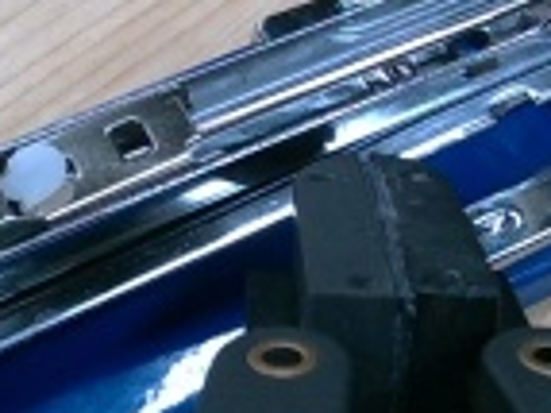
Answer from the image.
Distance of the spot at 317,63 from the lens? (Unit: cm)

I'd say 11.3 cm.

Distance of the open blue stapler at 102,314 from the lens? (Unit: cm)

I'd say 10.1 cm.

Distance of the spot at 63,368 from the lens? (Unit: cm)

I'd say 10.2 cm.

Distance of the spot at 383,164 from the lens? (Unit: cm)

I'd say 9.6 cm.

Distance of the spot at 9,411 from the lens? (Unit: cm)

I'd say 10.1 cm.

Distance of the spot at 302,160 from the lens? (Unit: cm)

I'd say 10.5 cm.

